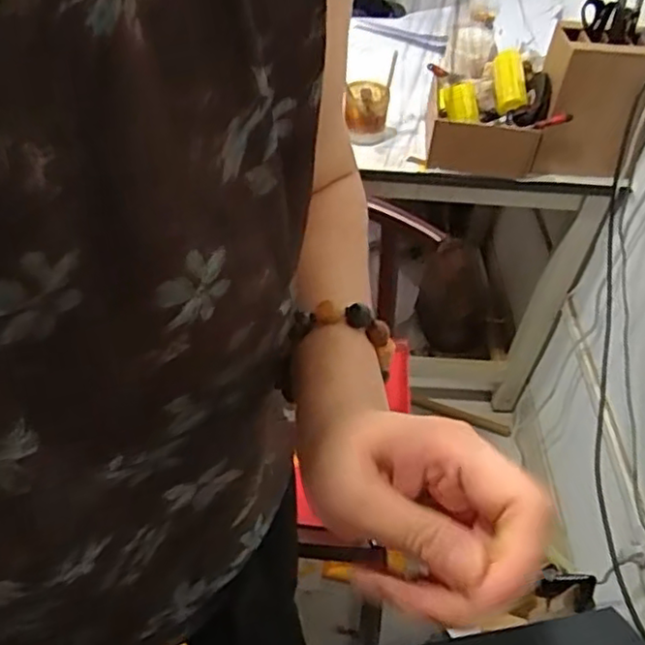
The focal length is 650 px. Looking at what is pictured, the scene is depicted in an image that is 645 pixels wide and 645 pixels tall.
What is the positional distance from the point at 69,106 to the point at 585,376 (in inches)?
50.70

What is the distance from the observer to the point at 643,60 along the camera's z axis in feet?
3.323

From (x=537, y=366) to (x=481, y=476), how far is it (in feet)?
4.384

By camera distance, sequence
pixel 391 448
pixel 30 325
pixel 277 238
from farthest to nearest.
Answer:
pixel 277 238, pixel 391 448, pixel 30 325

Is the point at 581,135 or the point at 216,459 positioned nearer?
the point at 216,459

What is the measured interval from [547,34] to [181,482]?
5.575 ft

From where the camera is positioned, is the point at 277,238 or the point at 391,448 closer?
the point at 391,448

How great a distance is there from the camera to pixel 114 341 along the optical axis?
24.3 centimetres

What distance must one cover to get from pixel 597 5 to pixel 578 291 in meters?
0.545

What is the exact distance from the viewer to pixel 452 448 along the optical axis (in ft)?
0.799

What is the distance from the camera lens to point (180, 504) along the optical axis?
13.10 inches

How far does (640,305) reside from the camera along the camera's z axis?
1.103 metres

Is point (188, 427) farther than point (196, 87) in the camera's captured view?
Yes

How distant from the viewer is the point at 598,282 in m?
1.275

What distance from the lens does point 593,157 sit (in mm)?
1078

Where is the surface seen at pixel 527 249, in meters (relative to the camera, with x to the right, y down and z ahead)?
(0.541, -0.193, 1.706)

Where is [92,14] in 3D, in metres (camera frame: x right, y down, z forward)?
(-0.067, -0.090, 0.187)

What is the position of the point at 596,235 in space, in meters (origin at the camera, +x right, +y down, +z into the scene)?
(0.522, -0.165, 1.231)

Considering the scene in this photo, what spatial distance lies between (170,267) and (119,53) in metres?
0.076

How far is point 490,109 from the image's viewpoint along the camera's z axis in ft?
3.748

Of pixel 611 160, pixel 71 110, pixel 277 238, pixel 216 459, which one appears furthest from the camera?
pixel 611 160

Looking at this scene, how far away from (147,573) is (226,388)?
0.138 meters

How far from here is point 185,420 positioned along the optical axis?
28.7 cm
